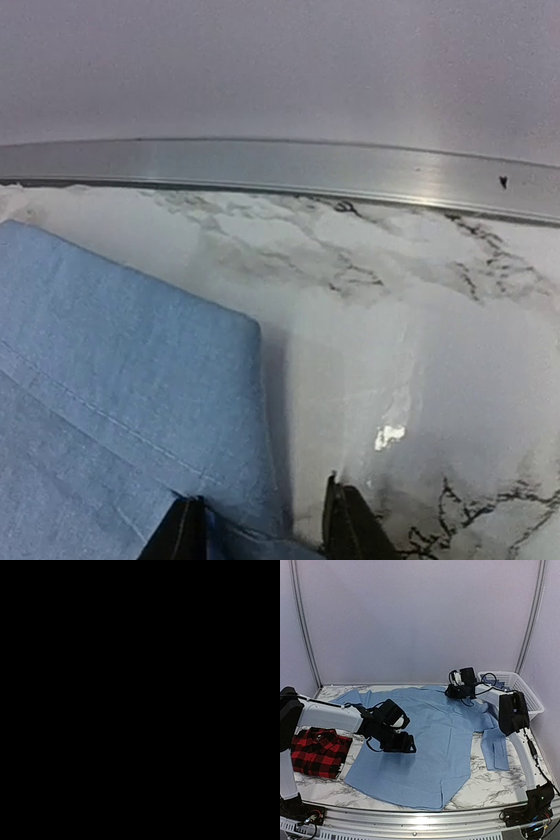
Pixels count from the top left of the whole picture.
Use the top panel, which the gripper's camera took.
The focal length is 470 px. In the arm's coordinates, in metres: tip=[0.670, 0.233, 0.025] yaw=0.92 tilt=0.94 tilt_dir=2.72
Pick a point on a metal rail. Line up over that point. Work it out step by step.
Metal rail: at (265, 163)
Where the gripper would land: (260, 517)
Error right in the image ~ -0.001 m
Error up in the image ~ 0.109 m
Image right, in the arm's axes = (cos(yaw), sin(yaw)) = (cos(0.92), sin(0.92)) = (0.606, 0.796)
Image up, in the arm's axes = (-sin(yaw), cos(yaw)) = (-0.796, 0.606)
Move = error right * image right + error up * image up = -0.001 * (0.606, 0.796) + 0.109 * (-0.796, 0.606) = (-0.087, 0.065) m
New position = tip + move = (0.670, 0.233) + (-0.087, 0.065) = (0.583, 0.298) m
Distance to move = sqrt((-0.087)**2 + 0.065**2) = 0.109 m
Lined up already (within 0.02 m)? 0.109 >= 0.02, so no
